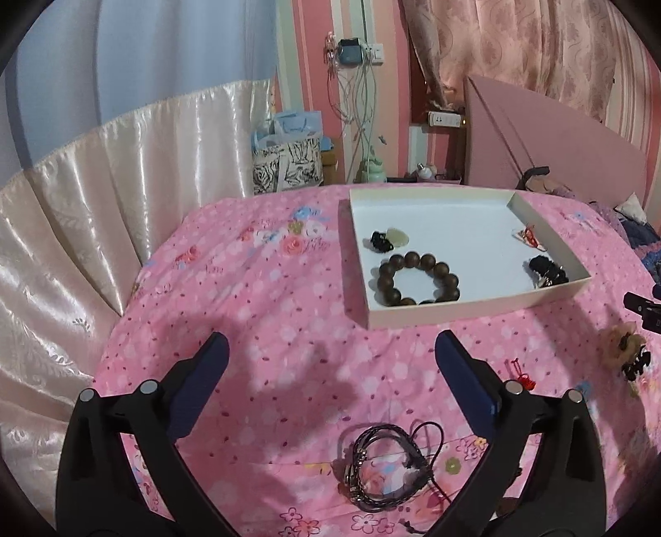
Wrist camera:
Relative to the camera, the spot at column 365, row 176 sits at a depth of 102.9 centimeters.
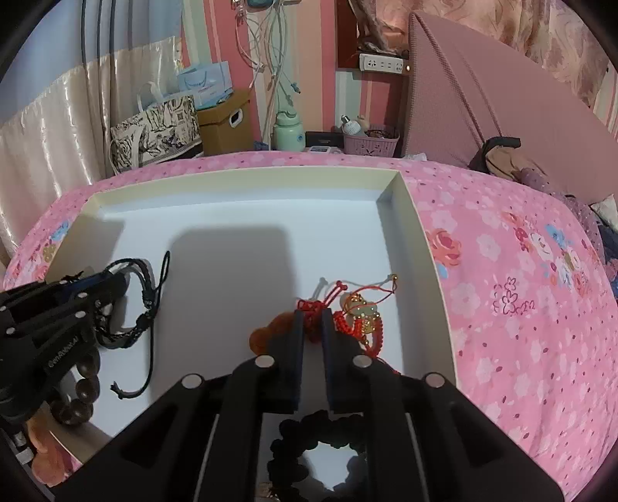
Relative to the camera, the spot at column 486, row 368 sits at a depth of 10.7 centimeters.
